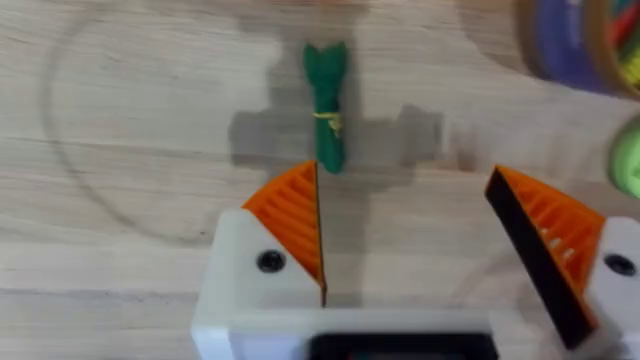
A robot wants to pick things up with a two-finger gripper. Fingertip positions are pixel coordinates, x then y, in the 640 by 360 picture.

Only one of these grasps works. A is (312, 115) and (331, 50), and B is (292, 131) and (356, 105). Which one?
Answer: B

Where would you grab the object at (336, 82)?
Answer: [[300, 111], [348, 110]]

